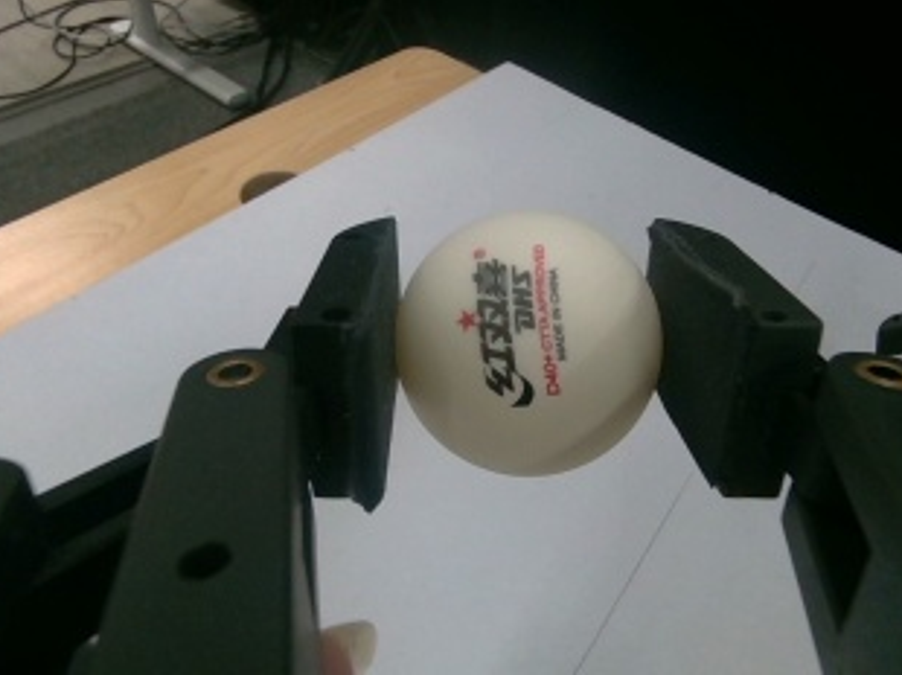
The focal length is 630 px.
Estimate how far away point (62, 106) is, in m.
1.583
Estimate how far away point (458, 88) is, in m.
0.522
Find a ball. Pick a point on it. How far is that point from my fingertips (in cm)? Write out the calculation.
Where the fingertips would meet: pixel (510, 298), depth ≈ 10.8 cm
Ball: pixel (528, 344), depth ≈ 9.7 cm
Forward = object depth − fingertip depth = 9.7 − 10.8 = -1.1 cm
Right of the fingertips ≈ 0.2 cm
Down from the fingertips ≈ 0.8 cm
Straight-line distance = √(forward² + right² + down²) = √((-1.1)² + 0.2² + 0.8²) = 1.4 cm
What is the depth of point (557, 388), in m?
0.097
